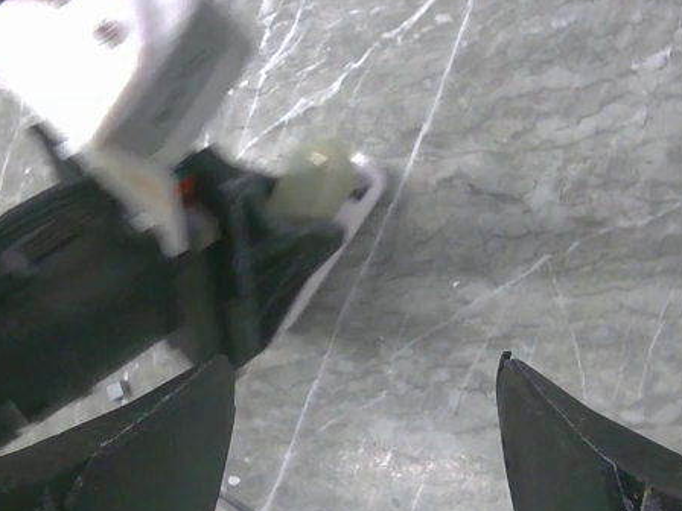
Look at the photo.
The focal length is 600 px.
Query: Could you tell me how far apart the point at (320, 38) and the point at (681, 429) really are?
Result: Around 27.1 centimetres.
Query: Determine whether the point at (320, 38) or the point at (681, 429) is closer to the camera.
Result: The point at (681, 429).
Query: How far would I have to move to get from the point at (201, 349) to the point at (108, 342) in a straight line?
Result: Around 3.5 centimetres.
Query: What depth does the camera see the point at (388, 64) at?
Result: Around 32.3 centimetres.
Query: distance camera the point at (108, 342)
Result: Around 19.2 centimetres.
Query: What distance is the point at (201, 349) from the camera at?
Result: Around 21.8 centimetres.
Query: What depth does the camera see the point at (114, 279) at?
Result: Around 19.0 centimetres.
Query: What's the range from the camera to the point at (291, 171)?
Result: Around 29.0 centimetres.
